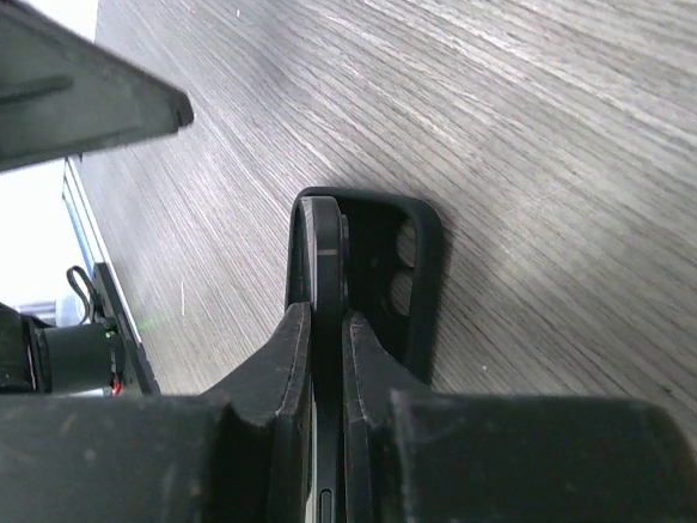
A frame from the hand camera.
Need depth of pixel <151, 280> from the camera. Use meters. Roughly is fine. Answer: Roughly 0.38 m.
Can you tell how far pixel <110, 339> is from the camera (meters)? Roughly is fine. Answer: Roughly 0.42 m.
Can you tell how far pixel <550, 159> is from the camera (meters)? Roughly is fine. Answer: Roughly 0.13 m.
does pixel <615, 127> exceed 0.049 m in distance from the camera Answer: Yes.
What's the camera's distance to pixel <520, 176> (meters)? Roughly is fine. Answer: Roughly 0.13 m.
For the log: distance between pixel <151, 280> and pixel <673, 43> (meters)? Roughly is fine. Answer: Roughly 0.36 m.
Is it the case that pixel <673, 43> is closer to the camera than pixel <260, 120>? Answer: Yes.
